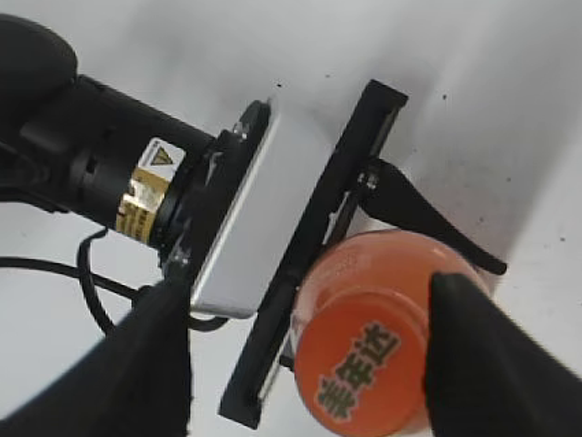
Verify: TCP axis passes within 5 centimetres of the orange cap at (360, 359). yes
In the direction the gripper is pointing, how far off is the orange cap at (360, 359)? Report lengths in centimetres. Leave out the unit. 1.1
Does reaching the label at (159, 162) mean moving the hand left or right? left
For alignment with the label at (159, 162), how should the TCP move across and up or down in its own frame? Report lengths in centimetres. left: 5.7 / down: 2.9
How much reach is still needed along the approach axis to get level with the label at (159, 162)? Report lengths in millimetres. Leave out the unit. 149
